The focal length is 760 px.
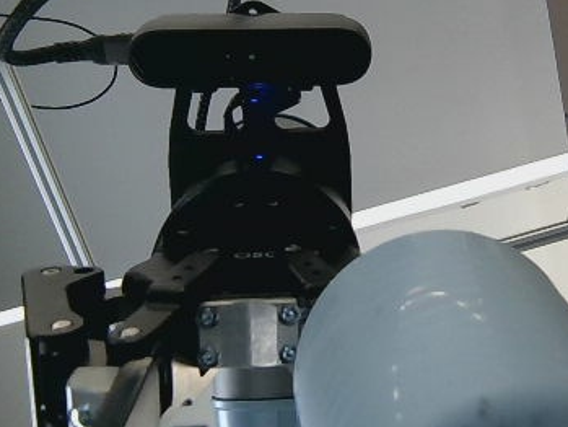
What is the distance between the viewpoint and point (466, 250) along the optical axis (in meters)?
0.168

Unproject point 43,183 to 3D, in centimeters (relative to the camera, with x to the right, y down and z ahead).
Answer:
(-41.4, -5.4, 137.3)

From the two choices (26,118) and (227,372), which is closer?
(227,372)

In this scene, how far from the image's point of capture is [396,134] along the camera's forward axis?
2.244 metres

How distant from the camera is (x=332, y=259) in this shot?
12.16 inches

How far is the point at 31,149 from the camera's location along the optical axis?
135.1 cm

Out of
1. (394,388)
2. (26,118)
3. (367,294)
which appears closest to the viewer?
(394,388)

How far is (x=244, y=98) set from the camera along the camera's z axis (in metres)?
0.317

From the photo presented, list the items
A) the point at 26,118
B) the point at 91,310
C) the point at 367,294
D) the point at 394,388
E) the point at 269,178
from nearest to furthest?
1. the point at 394,388
2. the point at 367,294
3. the point at 91,310
4. the point at 269,178
5. the point at 26,118

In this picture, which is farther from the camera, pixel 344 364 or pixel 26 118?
pixel 26 118

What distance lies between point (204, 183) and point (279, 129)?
38 millimetres

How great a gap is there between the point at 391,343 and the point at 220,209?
17.3 cm

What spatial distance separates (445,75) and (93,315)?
2006 millimetres

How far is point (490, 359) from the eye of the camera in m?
0.129

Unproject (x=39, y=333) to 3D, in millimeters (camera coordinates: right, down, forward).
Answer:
(-74, 36, 246)

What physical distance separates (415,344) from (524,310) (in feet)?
0.077

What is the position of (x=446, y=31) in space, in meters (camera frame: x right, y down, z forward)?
(0.463, -0.519, 2.102)

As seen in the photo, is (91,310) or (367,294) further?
(91,310)

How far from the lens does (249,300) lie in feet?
0.895

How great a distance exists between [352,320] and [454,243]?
3.0 centimetres

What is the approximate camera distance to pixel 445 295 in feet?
0.499

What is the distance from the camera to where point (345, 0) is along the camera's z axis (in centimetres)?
206.6

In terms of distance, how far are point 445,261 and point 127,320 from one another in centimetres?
12.3
